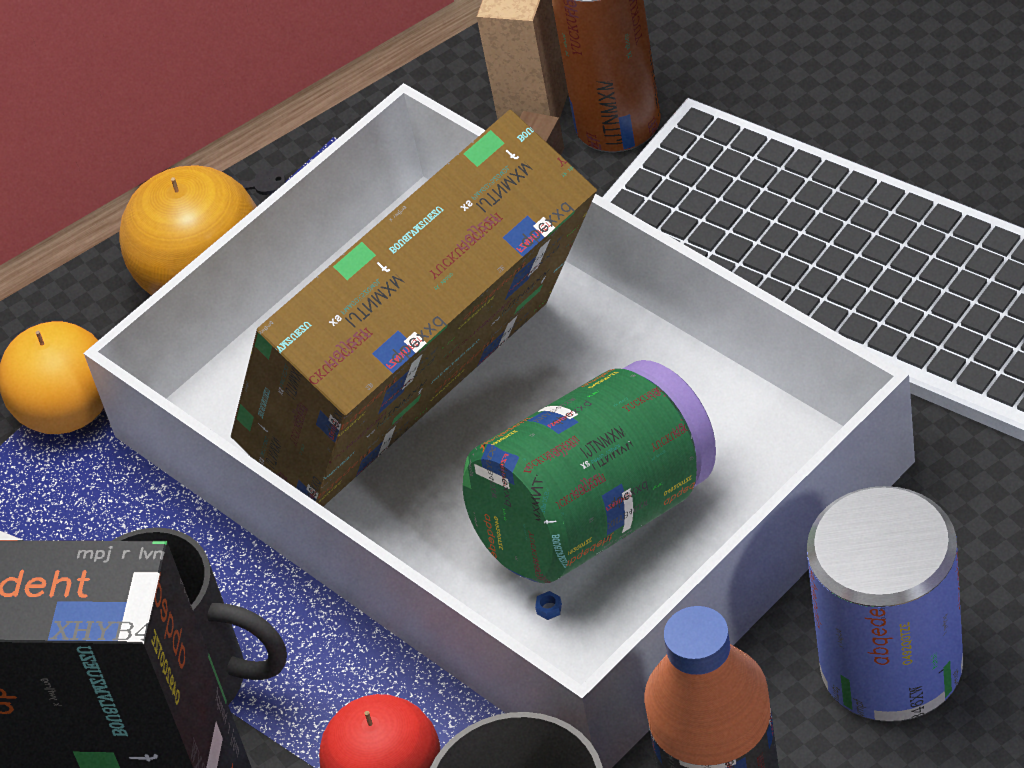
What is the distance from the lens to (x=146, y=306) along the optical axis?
1.76 metres

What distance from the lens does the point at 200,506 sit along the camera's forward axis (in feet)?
5.76

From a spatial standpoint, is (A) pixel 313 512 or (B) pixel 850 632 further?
(A) pixel 313 512

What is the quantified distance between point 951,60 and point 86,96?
4.023 feet

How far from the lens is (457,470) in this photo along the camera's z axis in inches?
68.54

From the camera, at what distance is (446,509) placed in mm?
1724

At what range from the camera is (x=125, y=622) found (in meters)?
1.44

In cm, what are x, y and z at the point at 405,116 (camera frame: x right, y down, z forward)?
(-6.3, -15.9, 185.0)

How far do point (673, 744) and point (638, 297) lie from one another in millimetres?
391

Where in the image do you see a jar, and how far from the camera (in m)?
(588,470), 1.615 m

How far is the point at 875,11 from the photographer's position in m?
1.93

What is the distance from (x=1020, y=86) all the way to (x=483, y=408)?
0.39m

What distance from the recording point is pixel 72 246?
2996 mm

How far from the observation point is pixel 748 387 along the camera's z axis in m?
1.75

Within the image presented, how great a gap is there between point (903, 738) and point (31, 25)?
4.873 ft

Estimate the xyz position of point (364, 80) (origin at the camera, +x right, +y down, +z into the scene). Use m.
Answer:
(-0.147, -0.302, 3.087)

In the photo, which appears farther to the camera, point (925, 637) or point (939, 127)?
point (939, 127)

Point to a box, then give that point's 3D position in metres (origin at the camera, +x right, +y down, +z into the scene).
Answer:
[523,56], at (0.007, -0.196, 1.855)
